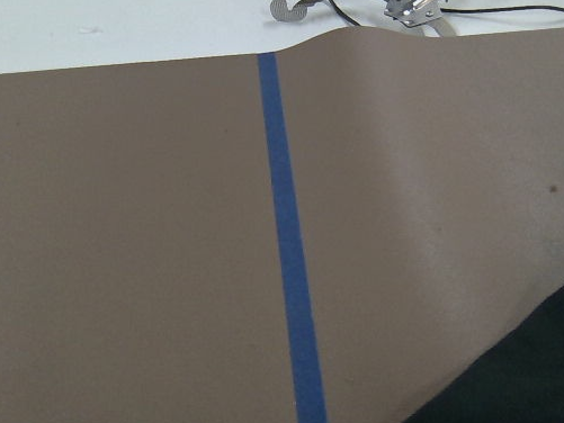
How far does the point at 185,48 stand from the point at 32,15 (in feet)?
0.536

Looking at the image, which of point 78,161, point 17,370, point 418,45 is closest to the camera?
point 17,370

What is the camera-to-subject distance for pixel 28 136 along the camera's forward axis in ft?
0.871

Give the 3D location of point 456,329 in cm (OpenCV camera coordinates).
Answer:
(6.6, 4.4, 19.4)

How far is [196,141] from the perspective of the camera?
0.850ft

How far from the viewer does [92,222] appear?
23.1 cm

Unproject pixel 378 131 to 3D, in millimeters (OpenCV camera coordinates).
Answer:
(48, -40, 258)

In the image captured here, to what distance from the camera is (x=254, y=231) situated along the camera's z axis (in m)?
0.225

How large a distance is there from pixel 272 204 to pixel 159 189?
53 millimetres

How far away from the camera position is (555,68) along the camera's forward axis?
283mm

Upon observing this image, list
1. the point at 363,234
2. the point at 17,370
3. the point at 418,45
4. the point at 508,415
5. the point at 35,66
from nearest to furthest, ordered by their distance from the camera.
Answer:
1. the point at 508,415
2. the point at 17,370
3. the point at 363,234
4. the point at 418,45
5. the point at 35,66

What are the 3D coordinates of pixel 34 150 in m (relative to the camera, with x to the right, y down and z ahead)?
(-0.120, -0.030, 0.259)

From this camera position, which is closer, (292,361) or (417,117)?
(292,361)

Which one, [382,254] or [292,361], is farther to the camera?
[382,254]

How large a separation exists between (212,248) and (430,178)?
0.104 metres

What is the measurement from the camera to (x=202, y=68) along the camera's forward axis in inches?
11.55

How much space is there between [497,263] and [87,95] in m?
0.220

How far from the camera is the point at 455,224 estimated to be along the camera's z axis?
223mm

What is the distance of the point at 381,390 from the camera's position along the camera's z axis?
181mm

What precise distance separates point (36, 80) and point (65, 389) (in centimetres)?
18.0

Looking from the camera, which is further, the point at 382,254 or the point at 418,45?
the point at 418,45

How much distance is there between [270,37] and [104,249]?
0.320 meters

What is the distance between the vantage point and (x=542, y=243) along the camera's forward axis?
0.216m
